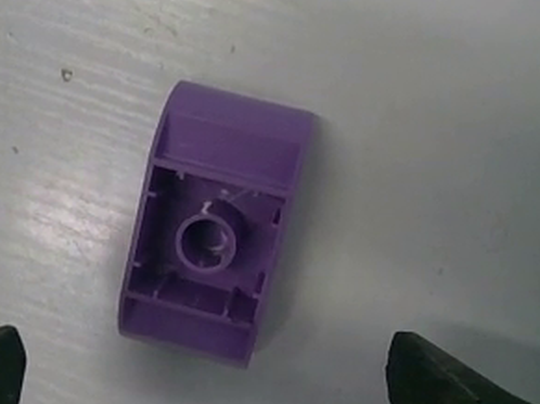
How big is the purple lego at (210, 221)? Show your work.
Physical span: about 5.7 cm
Edge pixels: (178, 344), (244, 97)
Span in the image = sqrt((244 - 178)^2 + (344 - 97)^2) = 256 px
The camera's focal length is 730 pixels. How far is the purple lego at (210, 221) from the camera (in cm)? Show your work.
Depth = focal length * physical span / span in the image = 730 * 5.7 / 256 = 16.3 cm
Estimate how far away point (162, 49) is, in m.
0.166
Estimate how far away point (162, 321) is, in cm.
16.6
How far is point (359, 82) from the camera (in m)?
0.163
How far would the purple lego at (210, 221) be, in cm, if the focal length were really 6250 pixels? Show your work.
Depth = focal length * physical span / span in the image = 6250 * 5.7 / 256 = 139.2 cm
